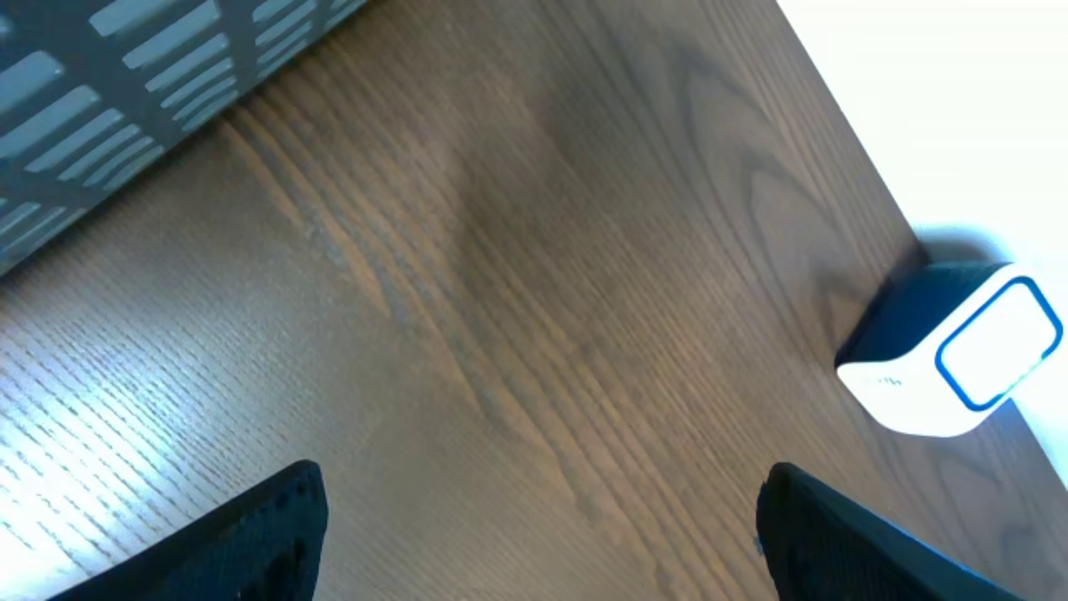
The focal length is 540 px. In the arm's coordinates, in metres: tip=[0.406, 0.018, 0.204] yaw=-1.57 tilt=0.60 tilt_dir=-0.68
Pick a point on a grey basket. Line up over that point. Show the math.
Grey basket: pixel (124, 69)
Going straight down, the gripper lands at: (377, 361)
Error right in the image ≈ -0.078 m
Error up in the image ≈ 0.089 m
Image right, in the arm's axes = (cos(yaw), sin(yaw)) = (cos(-1.57), sin(-1.57)) = (0.001, -1.000)
Image up, in the arm's axes = (-sin(yaw), cos(yaw)) = (1.000, 0.001)
Move = error right * image right + error up * image up = -0.078 * (0.001, -1.000) + 0.089 * (1.000, 0.001) = (0.089, 0.078) m
Goal = tip + move = (0.406, 0.018) + (0.089, 0.078) = (0.495, 0.096) m
Distance to move = sqrt(0.089^2 + 0.078^2) = 0.118 m
Lined up before the move (within 0.02 m)? 0.118 >= 0.02, so no
